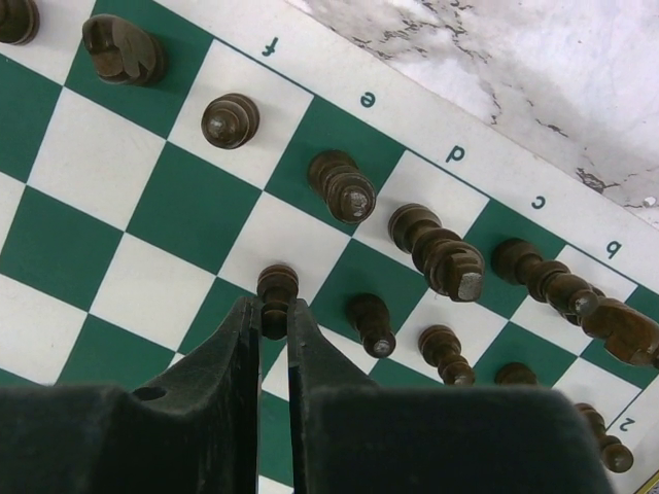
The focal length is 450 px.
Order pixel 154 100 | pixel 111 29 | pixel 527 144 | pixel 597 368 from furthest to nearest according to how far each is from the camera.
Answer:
pixel 597 368
pixel 527 144
pixel 154 100
pixel 111 29

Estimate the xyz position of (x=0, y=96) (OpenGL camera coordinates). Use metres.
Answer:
(-0.109, 0.050, -0.138)

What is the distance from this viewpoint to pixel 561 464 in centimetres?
3.1

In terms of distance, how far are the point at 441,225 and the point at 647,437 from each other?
0.150 metres

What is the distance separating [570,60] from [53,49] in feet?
0.564

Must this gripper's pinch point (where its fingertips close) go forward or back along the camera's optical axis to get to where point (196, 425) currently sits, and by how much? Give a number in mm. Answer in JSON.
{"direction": "back", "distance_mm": 99}

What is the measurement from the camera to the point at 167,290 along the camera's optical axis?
0.542 ft

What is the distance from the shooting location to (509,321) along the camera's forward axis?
0.186m

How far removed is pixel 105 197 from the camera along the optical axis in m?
0.152

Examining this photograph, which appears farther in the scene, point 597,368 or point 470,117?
point 597,368

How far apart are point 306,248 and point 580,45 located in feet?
0.380

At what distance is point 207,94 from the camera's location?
0.146m

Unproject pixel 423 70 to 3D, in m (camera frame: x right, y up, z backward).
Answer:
(0.031, 0.059, -0.153)

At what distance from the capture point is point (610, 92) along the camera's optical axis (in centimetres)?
16.3

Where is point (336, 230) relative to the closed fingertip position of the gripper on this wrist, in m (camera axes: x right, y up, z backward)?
(0.020, 0.026, -0.018)

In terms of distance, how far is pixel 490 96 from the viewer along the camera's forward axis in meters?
0.159

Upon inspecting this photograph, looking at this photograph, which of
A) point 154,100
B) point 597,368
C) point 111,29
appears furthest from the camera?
point 597,368

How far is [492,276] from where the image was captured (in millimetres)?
179

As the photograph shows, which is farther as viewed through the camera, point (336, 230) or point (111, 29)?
point (336, 230)

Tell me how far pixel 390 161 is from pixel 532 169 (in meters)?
0.052

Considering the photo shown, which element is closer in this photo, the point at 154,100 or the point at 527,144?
the point at 154,100

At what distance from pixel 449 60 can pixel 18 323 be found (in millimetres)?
185

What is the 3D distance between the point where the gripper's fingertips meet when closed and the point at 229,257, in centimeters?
3.0

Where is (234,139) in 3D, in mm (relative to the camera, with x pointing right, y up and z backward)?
(-25, 28, -115)

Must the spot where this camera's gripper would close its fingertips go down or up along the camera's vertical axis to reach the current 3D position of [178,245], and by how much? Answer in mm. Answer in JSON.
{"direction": "up", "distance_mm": 20}

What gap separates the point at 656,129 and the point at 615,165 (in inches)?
0.70

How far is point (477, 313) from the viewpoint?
183mm
